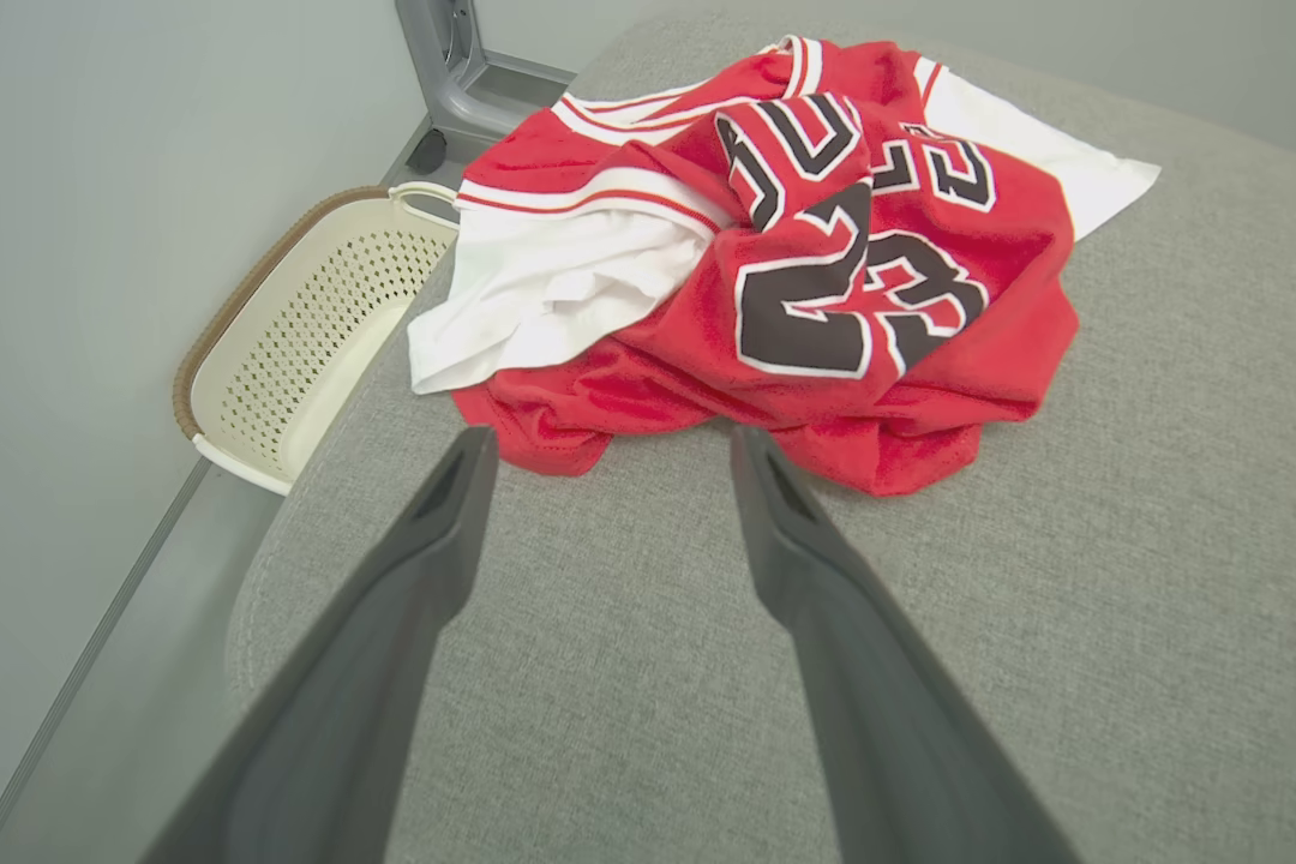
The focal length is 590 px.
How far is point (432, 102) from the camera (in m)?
0.732
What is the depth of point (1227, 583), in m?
0.192
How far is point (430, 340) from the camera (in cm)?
23.7
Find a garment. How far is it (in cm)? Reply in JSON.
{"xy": [742, 241], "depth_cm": 18.0}
